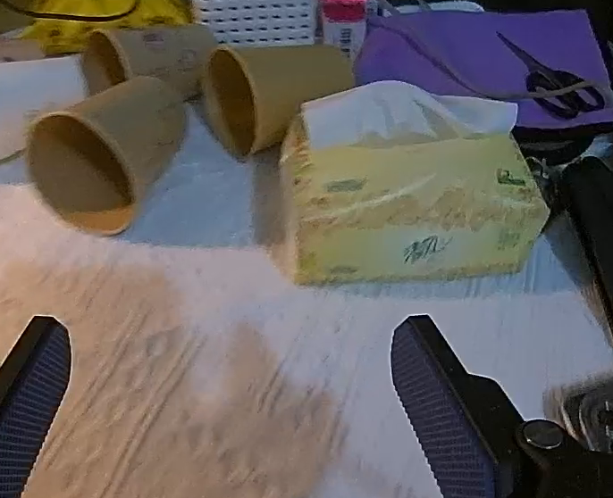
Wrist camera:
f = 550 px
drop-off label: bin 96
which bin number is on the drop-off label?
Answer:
bin 96
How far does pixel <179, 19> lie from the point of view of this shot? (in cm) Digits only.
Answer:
39.5
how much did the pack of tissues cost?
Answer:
Can't tell the price from the photo.
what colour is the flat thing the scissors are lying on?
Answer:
purple
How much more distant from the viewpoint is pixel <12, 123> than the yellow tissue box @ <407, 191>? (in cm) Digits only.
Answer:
5.8
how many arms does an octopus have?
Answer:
eight
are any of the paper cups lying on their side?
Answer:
Yes, there are cups lying on their side.
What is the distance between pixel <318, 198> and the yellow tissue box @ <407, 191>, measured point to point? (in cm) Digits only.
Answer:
4.0
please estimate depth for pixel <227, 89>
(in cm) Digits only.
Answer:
34.1
